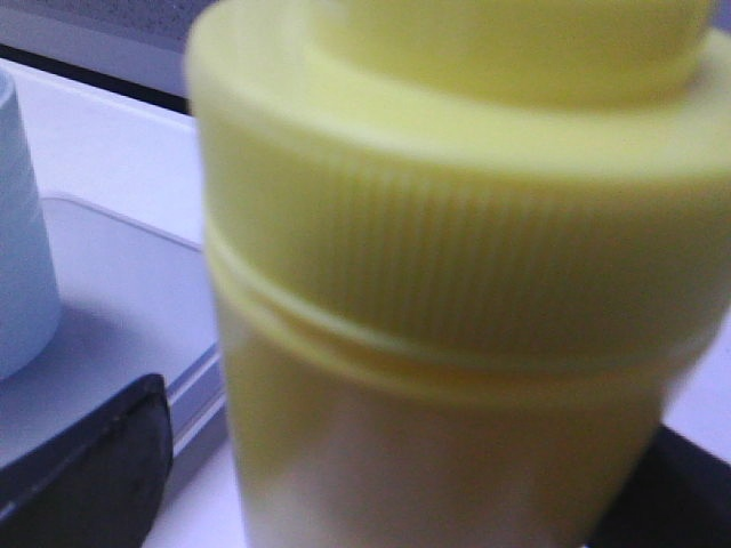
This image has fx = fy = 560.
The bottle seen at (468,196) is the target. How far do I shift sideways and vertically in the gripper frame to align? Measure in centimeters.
The gripper should go 1.7 cm to the right and 4.4 cm up.
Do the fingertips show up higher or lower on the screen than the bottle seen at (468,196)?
In the image, the fingertips appear lower than the bottle seen at (468,196).
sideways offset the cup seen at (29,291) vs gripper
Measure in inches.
It's 4.0 in to the left.
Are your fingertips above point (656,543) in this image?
Yes.
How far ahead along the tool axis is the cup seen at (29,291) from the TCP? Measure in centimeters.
5.5 cm in the pointing direction.
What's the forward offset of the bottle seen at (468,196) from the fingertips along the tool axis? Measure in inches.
It's 0.3 in.
